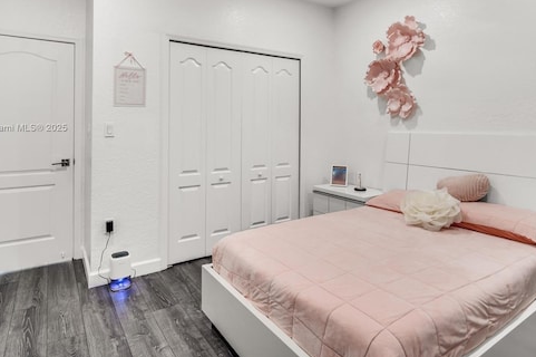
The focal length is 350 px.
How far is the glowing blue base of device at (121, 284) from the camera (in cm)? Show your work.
Endpoints: (109, 287), (131, 282)
Physical span: about 18.3 cm
Span in the image = sqrt((131 - 109)^2 + (287 - 282)^2) = 23 px
Distance from the camera = focal length * physical span / span in the image = 350 * 18.3 / 23 = 278.5 cm
